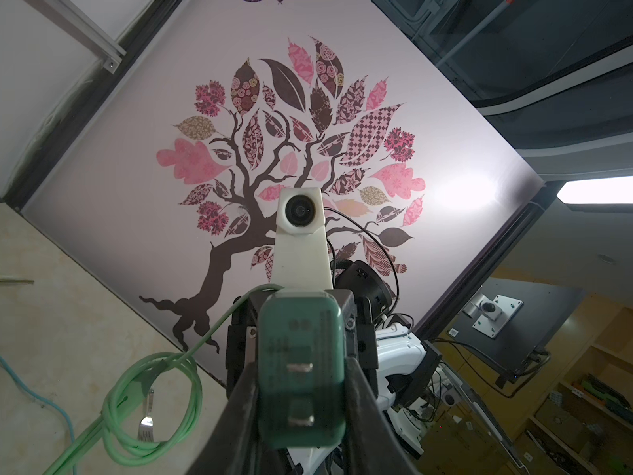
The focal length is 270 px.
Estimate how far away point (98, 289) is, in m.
0.609
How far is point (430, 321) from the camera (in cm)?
72.1
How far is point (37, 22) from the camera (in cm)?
49.8
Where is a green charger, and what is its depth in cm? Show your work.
Pixel: (300, 325)
Edges: (258, 369), (344, 368)
Span in the image = √((344 - 258)² + (369 - 368)²) = 86 px
Real span ≈ 2.6 cm
Distance = focal length · real span / span in the image = 270 · 2.6 / 86 = 8.2 cm
